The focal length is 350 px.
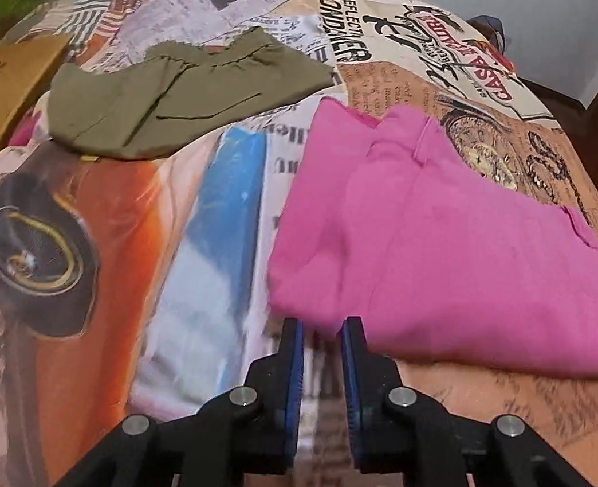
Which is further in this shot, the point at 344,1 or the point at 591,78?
the point at 591,78

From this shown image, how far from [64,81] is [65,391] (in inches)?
13.85

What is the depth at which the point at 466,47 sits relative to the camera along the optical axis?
0.49 m

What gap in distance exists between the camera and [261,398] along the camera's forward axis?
7.8 cm

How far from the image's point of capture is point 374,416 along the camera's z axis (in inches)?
2.86

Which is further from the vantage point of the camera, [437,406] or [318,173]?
[318,173]

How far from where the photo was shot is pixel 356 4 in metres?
0.54

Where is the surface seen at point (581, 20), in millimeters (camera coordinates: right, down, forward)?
(1575, -1276, 1189)

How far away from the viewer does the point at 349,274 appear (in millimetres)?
138

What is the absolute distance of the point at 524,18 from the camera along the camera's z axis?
1.27m

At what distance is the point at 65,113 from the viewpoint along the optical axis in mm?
297

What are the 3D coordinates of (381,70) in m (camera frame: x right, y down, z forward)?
(0.089, -0.191, 0.348)

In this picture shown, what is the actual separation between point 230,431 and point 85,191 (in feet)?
0.90

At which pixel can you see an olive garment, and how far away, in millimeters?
(184, 99), 358 millimeters

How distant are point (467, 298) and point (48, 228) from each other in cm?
29.9

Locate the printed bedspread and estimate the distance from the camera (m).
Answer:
(103, 191), 0.270 m

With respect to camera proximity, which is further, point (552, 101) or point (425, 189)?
point (552, 101)

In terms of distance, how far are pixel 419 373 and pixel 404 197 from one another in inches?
3.24

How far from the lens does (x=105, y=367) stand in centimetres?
19.5
